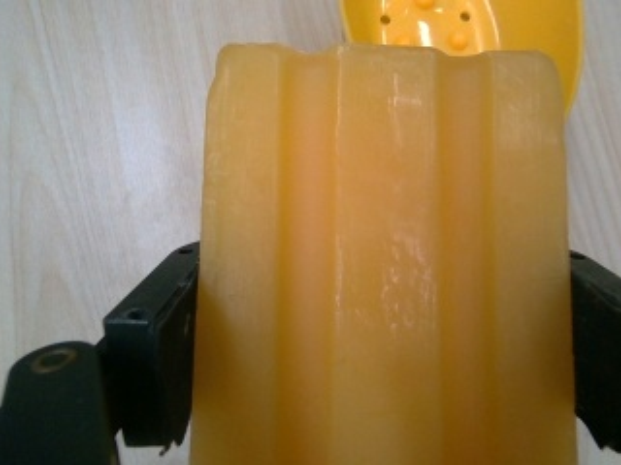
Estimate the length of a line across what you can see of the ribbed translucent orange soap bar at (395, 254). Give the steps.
True size ~ 6.6 cm
Endpoints: (200, 254), (567, 254)
Size in pixels = 567 - 200 = 367 px
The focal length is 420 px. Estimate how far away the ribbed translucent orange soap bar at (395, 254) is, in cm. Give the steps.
Distance from the camera = focal length * true size / size in pixels = 420 * 6.6 / 367 = 7.6 cm
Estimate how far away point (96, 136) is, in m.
0.181
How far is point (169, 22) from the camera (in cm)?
18.8
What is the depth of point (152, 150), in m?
0.181
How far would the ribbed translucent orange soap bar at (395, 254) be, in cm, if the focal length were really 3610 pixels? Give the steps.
Distance from the camera = focal length * true size / size in pixels = 3610 * 6.6 / 367 = 64.9 cm
